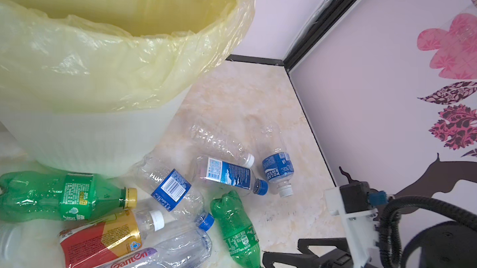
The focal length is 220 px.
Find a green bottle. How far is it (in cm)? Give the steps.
Location: (226, 207)
Edges: (227, 247), (256, 234)
Span in pixels = sqrt((256 - 227)**2 + (247 - 234)**2) = 32 px
Real span ~ 5.4 cm
Distance from the camera = focal length * real span / span in pixels = 220 * 5.4 / 32 = 37.1 cm
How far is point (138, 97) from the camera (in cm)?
16.5
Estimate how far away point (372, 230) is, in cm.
23.7
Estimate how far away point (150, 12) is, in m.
0.338
